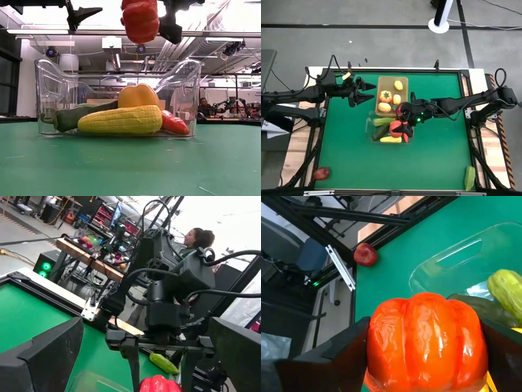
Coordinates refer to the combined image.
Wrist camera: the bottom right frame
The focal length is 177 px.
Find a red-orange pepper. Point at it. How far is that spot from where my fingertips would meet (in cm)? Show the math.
Where the fingertips would meet: at (428, 324), depth ≈ 10.9 cm
Red-orange pepper: at (427, 343), depth ≈ 7.8 cm
Forward = object depth − fingertip depth = 7.8 − 10.9 = -3.1 cm
Right of the fingertips ≈ -0.3 cm
Down from the fingertips ≈ 0.3 cm
Distance = √(forward² + right² + down²) = √((-3.1)² + (-0.3)² + 0.3²) = 3.1 cm
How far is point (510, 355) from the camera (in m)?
0.07
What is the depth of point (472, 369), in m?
0.08
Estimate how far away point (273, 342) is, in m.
1.78
